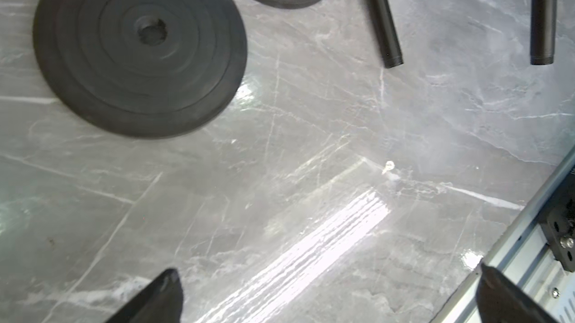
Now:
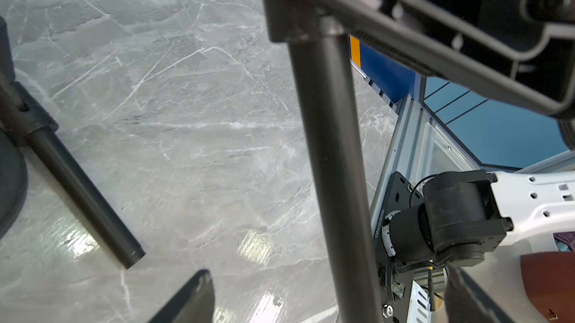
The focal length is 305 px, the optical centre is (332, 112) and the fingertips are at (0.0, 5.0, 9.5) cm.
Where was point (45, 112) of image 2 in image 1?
out of view
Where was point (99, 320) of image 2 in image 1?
[364, 95]
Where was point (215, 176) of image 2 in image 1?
[455, 33]
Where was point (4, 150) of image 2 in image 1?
out of view
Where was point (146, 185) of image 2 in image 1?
[407, 12]
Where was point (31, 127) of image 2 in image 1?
out of view
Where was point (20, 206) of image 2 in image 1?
out of view
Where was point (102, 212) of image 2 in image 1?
[386, 14]
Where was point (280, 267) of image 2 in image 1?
[485, 142]
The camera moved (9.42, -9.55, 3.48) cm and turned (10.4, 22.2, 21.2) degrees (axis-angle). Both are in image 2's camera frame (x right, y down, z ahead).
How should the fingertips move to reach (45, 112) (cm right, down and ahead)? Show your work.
Same point in image 1: out of view, so can't triangulate
Depth ≈ 22.7 cm
Right of the camera ≈ -21.5 cm
Down from the camera ≈ 0.1 cm
From the fingertips = (right, down, depth) − fingertips = (-21.5, 0.1, 22.7) − (0.0, 5.0, 9.5) = (-21.5, -4.9, 13.2) cm
Would closing now pinch that exact spot? no
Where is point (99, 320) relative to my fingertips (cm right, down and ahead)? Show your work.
Same point in image 1: (364, 95)
Lens distortion: small, but non-square pixels can throw off triangulation
Depth ≈ 21.2 cm
Right of the camera ≈ -16.2 cm
Down from the camera ≈ 13.7 cm
From the fingertips = (right, down, depth) − fingertips = (-16.2, 13.7, 21.2) − (0.0, 5.0, 9.5) = (-16.2, 8.7, 11.7) cm
Would closing now pinch that exact spot? no
